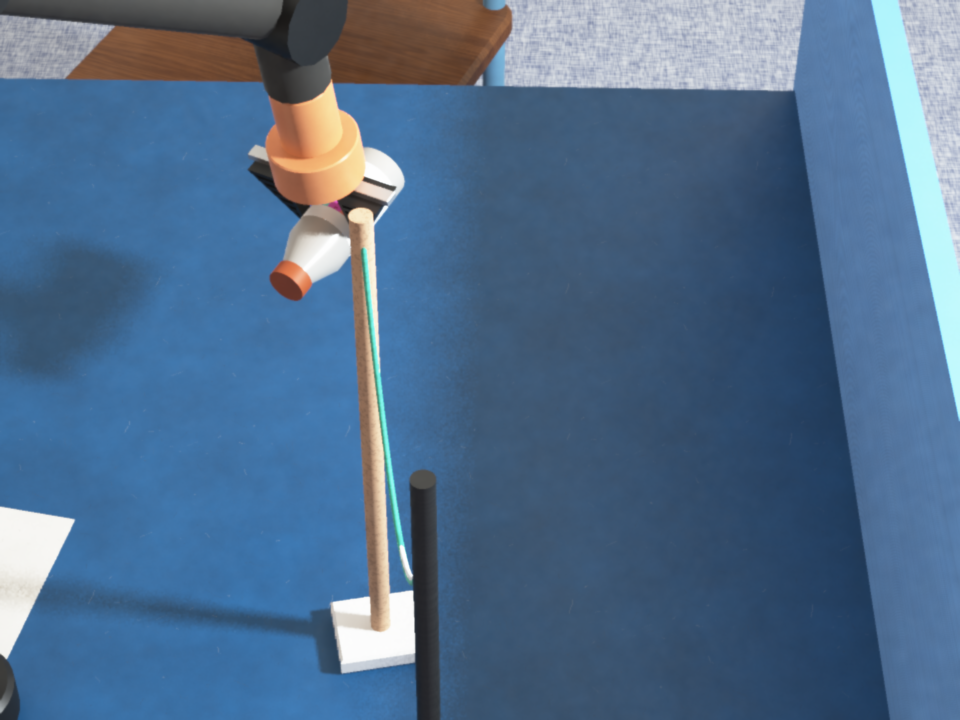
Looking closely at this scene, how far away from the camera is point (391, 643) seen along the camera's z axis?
147.1 centimetres

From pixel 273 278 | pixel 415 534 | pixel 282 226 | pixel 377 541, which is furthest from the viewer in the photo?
pixel 282 226

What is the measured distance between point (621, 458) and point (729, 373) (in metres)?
0.14

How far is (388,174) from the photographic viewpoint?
1.58 meters

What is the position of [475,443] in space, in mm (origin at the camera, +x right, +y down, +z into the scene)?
(-4, 68, 1639)

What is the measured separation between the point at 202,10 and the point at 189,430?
0.46 metres

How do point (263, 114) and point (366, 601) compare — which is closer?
point (366, 601)

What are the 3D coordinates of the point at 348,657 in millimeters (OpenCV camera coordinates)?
(-95, 215, 1462)

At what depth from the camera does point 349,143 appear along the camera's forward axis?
4.889ft

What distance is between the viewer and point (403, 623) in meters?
1.48

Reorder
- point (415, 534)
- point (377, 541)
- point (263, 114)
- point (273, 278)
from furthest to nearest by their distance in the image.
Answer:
point (263, 114) > point (273, 278) > point (377, 541) > point (415, 534)

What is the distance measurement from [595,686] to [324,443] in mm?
321

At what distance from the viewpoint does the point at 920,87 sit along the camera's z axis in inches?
123.78

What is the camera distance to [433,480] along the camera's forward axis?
3.476 feet

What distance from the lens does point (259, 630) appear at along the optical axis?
59.00 inches

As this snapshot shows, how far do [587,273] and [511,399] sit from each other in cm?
17.3

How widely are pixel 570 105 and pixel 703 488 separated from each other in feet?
1.69

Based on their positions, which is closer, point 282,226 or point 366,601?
point 366,601

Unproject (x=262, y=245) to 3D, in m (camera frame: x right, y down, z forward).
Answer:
(-0.195, -0.103, 1.819)

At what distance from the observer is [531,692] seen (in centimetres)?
145.8

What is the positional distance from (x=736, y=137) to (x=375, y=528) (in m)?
0.70

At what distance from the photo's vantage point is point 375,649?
4.813 ft

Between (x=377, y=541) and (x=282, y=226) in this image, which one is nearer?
(x=377, y=541)
